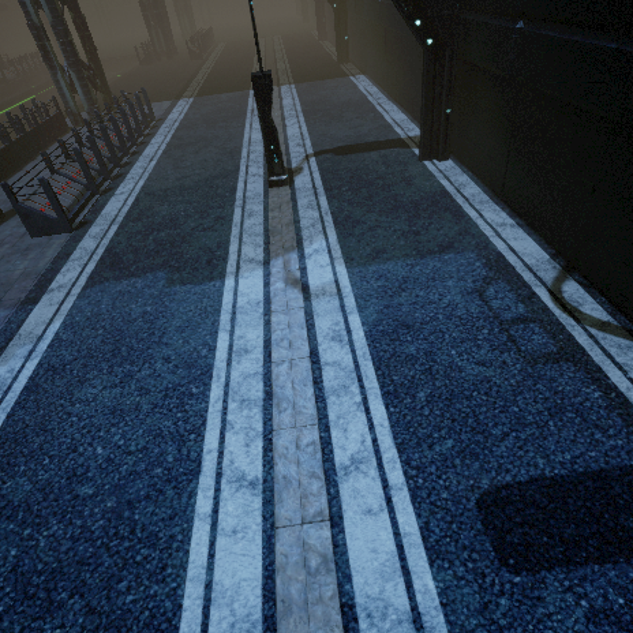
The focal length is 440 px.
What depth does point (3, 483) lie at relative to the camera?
197 inches

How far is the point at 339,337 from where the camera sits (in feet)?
21.3

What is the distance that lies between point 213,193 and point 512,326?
8.67m

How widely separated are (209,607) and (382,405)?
112 inches

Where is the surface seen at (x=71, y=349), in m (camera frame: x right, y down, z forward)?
(-3.88, 0.57, 7.02)

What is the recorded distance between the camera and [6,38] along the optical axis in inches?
2498

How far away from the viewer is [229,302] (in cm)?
763

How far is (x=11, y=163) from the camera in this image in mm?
15798

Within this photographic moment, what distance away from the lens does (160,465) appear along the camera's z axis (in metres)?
4.96

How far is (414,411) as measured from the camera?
518 centimetres

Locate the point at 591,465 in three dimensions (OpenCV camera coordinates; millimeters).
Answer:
(2857, 1561, 4318)

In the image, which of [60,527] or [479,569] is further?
[60,527]

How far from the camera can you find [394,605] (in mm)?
3477

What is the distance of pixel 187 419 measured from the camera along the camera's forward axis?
18.1 feet

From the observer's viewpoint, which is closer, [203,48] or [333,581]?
[333,581]

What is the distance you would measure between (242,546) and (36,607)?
1913mm

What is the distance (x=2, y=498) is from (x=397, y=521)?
14.5ft

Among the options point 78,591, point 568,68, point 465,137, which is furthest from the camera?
point 465,137

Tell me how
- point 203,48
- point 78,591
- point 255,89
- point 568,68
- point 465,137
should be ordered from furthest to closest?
point 203,48, point 465,137, point 255,89, point 568,68, point 78,591

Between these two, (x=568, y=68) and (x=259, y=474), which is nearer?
(x=259, y=474)

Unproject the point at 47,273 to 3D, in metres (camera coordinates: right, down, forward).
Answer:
(-5.54, -0.83, 9.29)

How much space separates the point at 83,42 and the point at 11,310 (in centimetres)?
1812

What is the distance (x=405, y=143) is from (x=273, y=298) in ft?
27.7
